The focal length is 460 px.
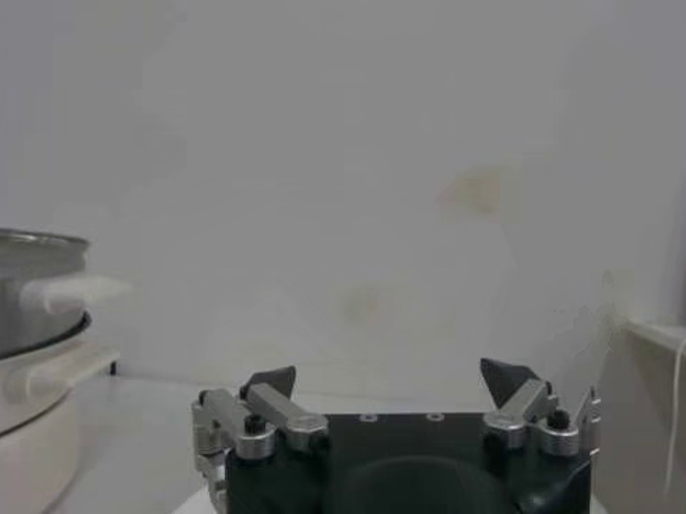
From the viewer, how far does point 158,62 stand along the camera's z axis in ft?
2.23

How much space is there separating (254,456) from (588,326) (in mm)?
687

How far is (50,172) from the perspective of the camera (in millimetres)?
691

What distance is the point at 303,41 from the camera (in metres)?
0.68

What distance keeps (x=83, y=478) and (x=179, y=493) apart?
0.10 metres

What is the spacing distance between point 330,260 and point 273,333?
139 mm

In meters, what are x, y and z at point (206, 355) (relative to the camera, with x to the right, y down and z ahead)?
(-0.204, 0.148, 0.700)

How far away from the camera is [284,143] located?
2.241 feet

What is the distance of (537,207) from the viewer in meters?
0.69

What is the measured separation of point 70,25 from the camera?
26.86 inches

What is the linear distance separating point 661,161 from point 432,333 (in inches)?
17.53

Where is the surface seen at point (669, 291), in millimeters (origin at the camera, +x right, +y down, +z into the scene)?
(513, 54, 687)

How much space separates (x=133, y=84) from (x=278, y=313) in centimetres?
39.2

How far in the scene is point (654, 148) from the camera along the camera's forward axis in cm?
68.4

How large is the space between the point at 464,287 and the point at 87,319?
1.620ft

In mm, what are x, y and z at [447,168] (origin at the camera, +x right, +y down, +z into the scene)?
(158, -133, 687)

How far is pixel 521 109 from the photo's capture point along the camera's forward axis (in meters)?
0.68

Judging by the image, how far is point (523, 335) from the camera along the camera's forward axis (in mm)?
695
